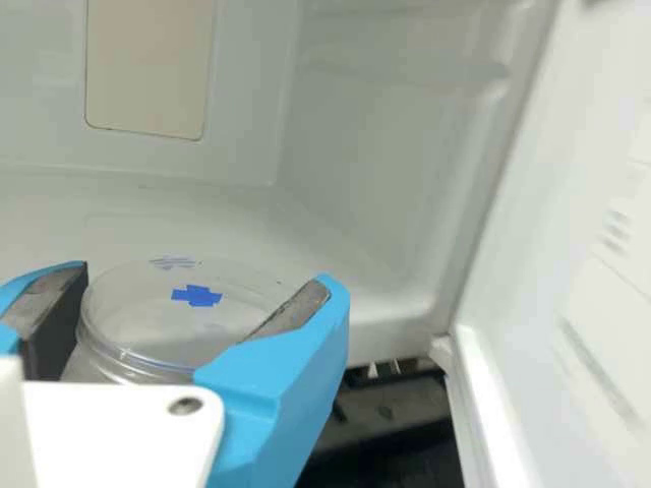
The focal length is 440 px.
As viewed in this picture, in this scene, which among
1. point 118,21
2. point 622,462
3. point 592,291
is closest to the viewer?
point 622,462

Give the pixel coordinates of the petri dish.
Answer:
[152, 313]

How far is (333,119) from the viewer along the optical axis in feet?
1.273

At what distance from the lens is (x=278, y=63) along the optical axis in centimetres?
44.7

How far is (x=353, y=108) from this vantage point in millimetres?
362

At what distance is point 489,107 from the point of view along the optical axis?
0.797 feet

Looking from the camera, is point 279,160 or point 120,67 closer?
point 120,67

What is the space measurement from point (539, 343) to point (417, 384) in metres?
0.145

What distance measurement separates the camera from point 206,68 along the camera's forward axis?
0.422 metres

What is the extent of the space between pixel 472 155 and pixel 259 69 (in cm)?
27.2

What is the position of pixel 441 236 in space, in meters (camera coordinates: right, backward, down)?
(0.069, -0.272, -0.005)

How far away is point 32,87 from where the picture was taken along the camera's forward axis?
37.3 cm

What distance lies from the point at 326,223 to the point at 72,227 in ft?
0.636

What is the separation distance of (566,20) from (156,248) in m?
0.260

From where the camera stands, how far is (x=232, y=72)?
433 millimetres

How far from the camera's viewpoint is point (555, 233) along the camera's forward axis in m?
0.167

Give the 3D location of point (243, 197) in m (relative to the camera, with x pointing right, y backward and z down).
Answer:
(-0.084, -0.432, -0.045)

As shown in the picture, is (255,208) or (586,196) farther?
(255,208)
